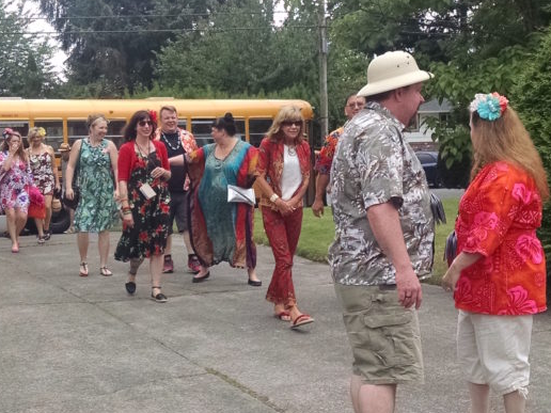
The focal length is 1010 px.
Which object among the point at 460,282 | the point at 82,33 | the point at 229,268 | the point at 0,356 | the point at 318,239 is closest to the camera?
the point at 460,282

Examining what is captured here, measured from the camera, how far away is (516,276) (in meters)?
4.48

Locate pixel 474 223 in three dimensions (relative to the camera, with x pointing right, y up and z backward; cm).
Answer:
(89, -8, -445)

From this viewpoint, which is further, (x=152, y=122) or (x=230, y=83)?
(x=230, y=83)

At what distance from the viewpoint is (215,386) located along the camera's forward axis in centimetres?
597

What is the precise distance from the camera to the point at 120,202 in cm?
925

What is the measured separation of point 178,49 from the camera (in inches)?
1497

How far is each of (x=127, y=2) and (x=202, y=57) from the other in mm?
14157

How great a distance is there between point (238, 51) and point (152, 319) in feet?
80.2

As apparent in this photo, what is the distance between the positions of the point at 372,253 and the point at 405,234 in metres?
0.17

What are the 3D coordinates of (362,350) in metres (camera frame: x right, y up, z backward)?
(0.35, -0.58, -4.03)

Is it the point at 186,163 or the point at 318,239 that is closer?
the point at 186,163

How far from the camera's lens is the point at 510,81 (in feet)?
52.6

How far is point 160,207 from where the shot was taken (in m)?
9.32

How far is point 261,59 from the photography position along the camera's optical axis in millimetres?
31913

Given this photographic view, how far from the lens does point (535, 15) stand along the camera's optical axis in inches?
714

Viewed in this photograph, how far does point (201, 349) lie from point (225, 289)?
2.72m

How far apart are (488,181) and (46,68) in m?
44.6

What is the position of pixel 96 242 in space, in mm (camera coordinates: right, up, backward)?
(-2592, -527, -14784)

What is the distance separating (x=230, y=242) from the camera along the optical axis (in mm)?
9698

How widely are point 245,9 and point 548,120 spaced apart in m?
25.9

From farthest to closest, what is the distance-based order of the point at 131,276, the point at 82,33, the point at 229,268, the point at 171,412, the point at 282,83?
the point at 82,33, the point at 282,83, the point at 229,268, the point at 131,276, the point at 171,412

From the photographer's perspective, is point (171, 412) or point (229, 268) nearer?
point (171, 412)
